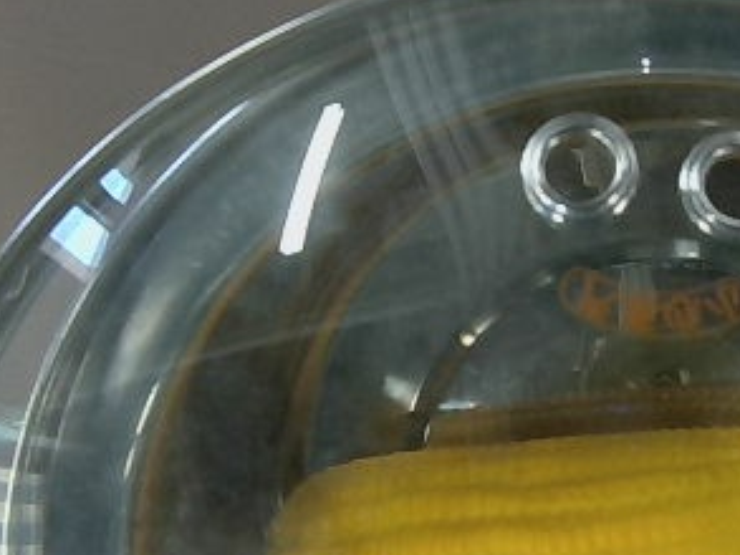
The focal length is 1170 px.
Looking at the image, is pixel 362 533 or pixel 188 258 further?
pixel 362 533

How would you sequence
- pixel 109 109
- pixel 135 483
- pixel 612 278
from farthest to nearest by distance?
pixel 109 109, pixel 612 278, pixel 135 483

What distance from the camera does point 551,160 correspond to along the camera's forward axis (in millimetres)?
234

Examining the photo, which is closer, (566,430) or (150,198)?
(150,198)

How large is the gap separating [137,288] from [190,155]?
2.7 cm

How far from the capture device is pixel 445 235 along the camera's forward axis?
0.245 m

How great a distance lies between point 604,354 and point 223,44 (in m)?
0.150

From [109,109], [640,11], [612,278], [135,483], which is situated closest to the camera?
[640,11]

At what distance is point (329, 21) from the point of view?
0.659 ft

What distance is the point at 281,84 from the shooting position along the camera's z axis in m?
0.206

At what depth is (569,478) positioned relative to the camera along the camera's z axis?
0.241m

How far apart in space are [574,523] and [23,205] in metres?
0.208

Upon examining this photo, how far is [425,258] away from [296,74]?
58mm

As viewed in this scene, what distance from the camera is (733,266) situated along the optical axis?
0.245 metres

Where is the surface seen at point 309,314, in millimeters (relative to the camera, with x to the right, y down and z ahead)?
(-12, 7, 241)

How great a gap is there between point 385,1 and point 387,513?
0.106 m

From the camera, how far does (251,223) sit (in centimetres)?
21.9

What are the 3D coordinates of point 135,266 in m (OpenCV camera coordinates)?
(-0.041, -0.002, 0.212)

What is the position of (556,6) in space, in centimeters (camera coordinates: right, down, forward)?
(3.2, -4.6, 19.8)

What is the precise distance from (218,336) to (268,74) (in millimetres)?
53

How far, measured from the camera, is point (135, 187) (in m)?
0.205

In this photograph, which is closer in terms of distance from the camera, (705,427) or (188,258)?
(188,258)

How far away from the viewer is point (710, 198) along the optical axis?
0.768 ft
